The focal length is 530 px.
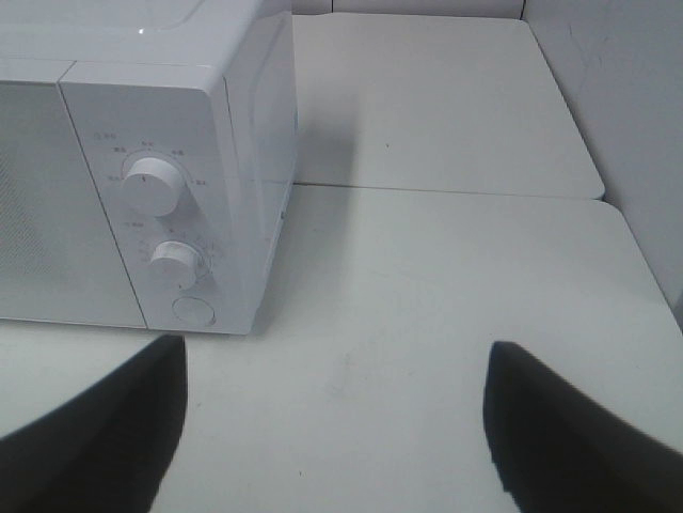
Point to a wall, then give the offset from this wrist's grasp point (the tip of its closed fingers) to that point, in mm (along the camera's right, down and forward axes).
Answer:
[631, 106], offset (327, -179, 489)

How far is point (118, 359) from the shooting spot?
1.529ft

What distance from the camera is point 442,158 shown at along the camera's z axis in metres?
0.687

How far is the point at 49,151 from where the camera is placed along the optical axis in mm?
351

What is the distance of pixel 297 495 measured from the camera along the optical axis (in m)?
0.383

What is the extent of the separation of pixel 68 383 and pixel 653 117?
2.016ft

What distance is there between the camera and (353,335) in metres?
0.485

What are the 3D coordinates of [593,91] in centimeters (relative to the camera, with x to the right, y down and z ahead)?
(33.1, -19.1, 70.7)

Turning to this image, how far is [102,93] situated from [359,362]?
288 millimetres

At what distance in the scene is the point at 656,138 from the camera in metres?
0.554

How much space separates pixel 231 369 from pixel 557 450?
0.399m

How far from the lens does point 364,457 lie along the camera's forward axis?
40.3 cm

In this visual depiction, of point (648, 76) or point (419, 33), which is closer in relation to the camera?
point (648, 76)

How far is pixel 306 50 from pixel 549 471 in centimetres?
90.4

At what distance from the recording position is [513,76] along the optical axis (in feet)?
2.771

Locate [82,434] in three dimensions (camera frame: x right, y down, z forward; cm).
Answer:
(-3.6, 2.8, 7.5)

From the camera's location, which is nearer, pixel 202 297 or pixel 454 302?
pixel 202 297

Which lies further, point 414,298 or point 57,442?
point 414,298
